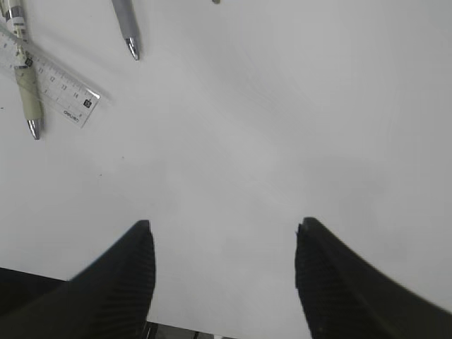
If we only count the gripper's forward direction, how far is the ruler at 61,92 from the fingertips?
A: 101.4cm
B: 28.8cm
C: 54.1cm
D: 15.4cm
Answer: D
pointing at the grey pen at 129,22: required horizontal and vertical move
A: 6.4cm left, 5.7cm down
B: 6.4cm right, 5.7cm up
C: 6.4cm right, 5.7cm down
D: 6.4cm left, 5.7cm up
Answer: D
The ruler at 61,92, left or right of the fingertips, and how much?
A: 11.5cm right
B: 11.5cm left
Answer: B
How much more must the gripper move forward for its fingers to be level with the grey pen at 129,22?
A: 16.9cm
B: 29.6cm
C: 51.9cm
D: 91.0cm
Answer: A
